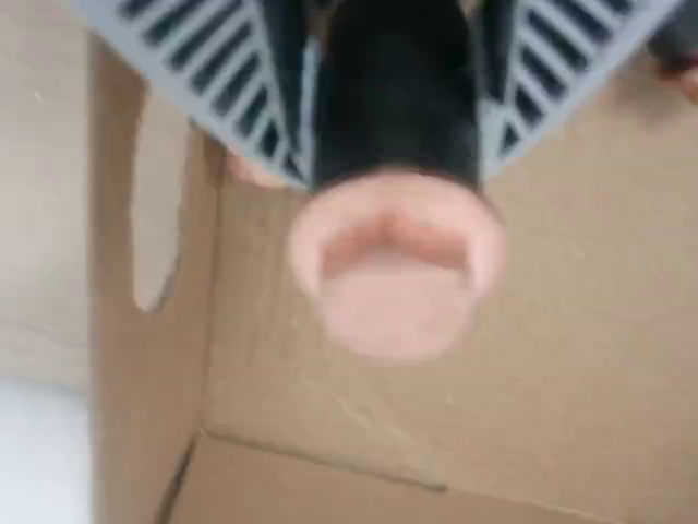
[INFO] depth of the black sleeve at [395, 109] (cm): 10.1
[INFO] the seated bolt at [393, 263] z-depth (cm): 8.7
[INFO] depth of the point at [358, 275] (cm): 8.9
[INFO] camera-to-point at [445, 204] distance (cm): 9.1
[INFO] the point at [371, 111] distance from viewpoint (cm): 10.2
[INFO] the point at [371, 311] depth from viewpoint (cm): 9.3
[INFO] range to the point at [375, 265] (cm): 8.8
[INFO] the point at [442, 94] camera range (cm): 10.5
